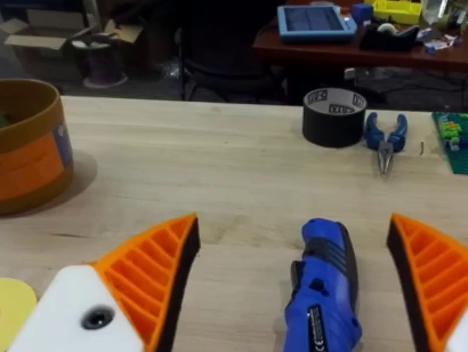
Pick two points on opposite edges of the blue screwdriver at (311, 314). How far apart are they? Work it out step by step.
Real size: about 5.3 cm
Edge pixels: (284, 313), (356, 317)
Size in the image = sqrt((356 - 284)^2 + (317 - 313)^2) = 72 px
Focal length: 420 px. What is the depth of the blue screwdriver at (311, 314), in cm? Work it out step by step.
Depth = focal length * real size / size in the image = 420 * 5.3 / 72 = 30.9 cm
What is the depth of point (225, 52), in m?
1.85
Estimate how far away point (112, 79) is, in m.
3.04
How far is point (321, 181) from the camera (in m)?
0.50
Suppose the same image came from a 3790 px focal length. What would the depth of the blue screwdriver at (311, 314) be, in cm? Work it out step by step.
Depth = focal length * real size / size in the image = 3790 * 5.3 / 72 = 279.0 cm
